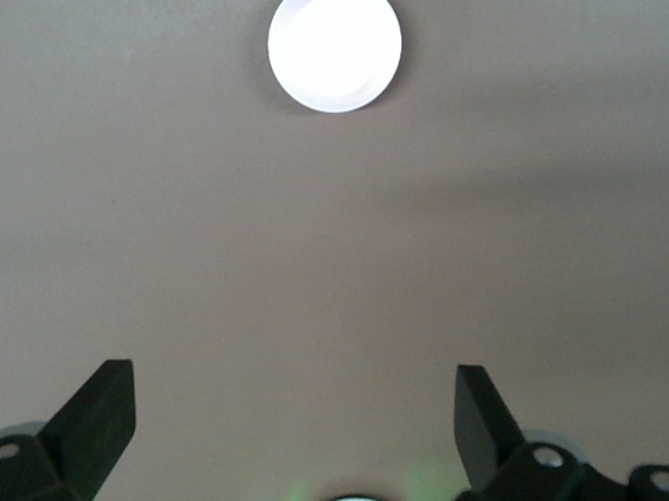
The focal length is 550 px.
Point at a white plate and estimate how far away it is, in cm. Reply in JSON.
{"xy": [335, 44], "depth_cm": 52.3}
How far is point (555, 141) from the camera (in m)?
0.551
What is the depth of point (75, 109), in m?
0.562
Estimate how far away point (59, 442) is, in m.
0.115
